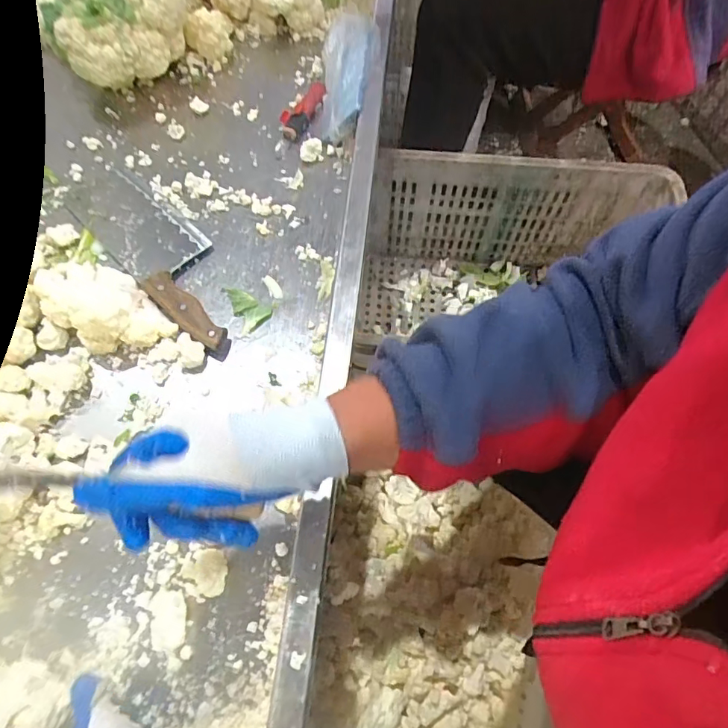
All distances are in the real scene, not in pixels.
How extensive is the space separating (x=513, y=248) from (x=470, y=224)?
116mm

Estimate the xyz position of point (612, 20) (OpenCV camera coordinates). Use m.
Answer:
(0.355, -0.492, 0.727)

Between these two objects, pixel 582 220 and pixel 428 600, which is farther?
pixel 582 220

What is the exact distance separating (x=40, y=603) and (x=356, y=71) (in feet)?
2.200

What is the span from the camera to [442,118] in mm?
1021

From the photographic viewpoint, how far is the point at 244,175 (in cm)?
67.6

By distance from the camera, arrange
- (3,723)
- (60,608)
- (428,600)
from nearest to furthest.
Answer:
1. (3,723)
2. (60,608)
3. (428,600)

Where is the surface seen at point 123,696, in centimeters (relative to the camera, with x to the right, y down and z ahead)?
(-19.8, 27.3, 41.7)

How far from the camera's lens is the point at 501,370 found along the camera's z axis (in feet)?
1.023

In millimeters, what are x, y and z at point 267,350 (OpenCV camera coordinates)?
(-104, -14, 548)

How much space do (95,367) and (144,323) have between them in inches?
3.02

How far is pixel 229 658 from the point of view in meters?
0.427

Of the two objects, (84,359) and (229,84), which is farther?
(229,84)

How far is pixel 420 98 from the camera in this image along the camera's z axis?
0.977 meters

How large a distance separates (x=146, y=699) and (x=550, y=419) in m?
0.395

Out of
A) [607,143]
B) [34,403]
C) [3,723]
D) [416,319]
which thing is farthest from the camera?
[607,143]

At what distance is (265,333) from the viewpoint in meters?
0.559

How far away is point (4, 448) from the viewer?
463mm

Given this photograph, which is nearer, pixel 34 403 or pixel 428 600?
pixel 34 403

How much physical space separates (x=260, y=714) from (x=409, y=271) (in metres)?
0.840

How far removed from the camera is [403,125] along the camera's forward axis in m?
1.105

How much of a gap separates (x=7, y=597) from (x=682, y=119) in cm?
162.8

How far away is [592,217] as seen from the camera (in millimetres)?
939
